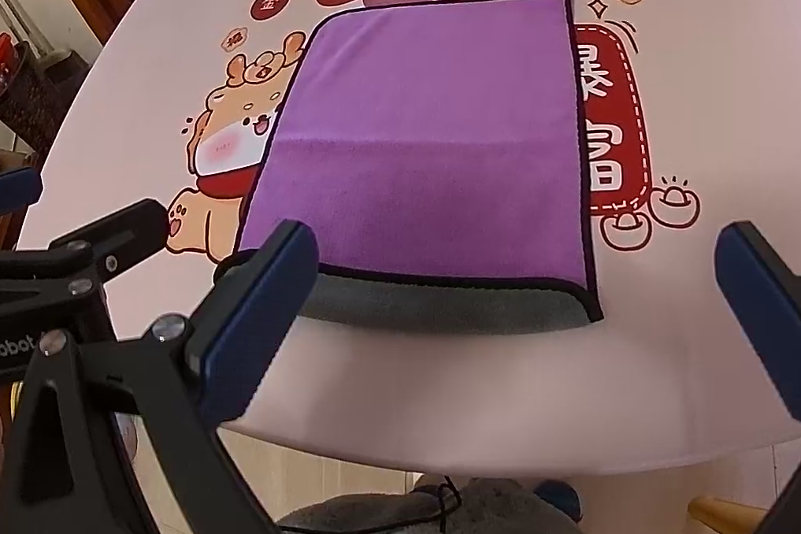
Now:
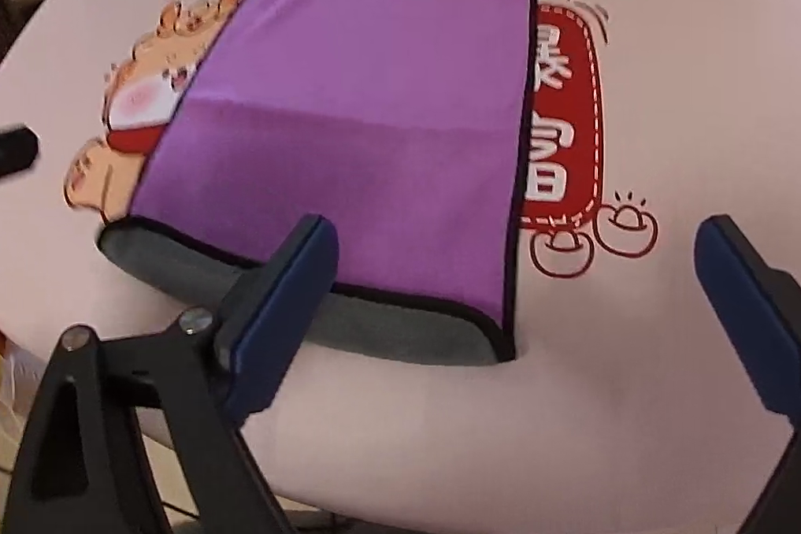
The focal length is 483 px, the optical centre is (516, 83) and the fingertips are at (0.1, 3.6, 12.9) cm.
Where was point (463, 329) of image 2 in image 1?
[557, 299]
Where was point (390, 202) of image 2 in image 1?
[477, 207]
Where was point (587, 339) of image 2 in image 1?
[656, 297]
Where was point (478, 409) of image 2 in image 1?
[573, 365]
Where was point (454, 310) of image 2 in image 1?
[547, 285]
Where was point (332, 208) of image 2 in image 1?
[426, 218]
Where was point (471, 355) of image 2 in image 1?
[566, 319]
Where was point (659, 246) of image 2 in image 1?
[702, 215]
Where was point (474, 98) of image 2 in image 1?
[531, 112]
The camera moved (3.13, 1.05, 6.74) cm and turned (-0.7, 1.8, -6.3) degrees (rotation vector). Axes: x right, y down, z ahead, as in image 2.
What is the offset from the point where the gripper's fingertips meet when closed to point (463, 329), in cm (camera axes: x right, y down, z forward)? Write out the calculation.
Same point in image 1: (557, 299)
Lens distortion: too large to triangulate
Depth ~ 23.2 cm
Right of the camera ~ -2.8 cm
Down from the camera ~ 13.0 cm
From the fingertips = (right, down, depth) - fingertips = (-2.8, 13.0, 23.2) - (0.1, 3.6, 12.9) = (-2.9, 9.4, 10.3) cm
Between the fingers? no
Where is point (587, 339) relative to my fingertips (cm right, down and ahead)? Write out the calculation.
Same point in image 1: (656, 297)
Lens distortion: large, but it has little effect on this depth
With the camera's turn undone = (656, 297) rotated by (0.7, -1.8, 6.3) degrees = (615, 301)
Parallax in y = 301 - 339 = -38 px
Pixels from centre = 301 - 83 = 218 px
Depth = (focal length * move down - pixels from centre * move ahead) / parallax = (483 * 1.05 - 218 * 6.74) / (-38) = (507.15 - 1469.32) / (-38) = -962.17 / (-38) = 25.3 cm
Right of the camera ~ 4.2 cm
Down from the camera ~ 15.0 cm
From the fingertips = (right, down, depth) - fingertips = (4.2, 15.0, 25.3) - (0.1, 3.6, 12.9) = (4.1, 11.4, 12.4) cm
Between the fingers? no
